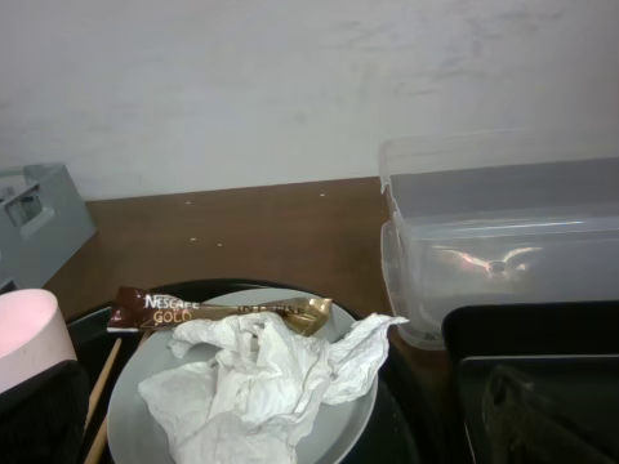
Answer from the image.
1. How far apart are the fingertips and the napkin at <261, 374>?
The napkin at <261, 374> is 22.9 cm away.
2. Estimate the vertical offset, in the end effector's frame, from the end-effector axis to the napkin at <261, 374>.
It's 15.6 cm down.
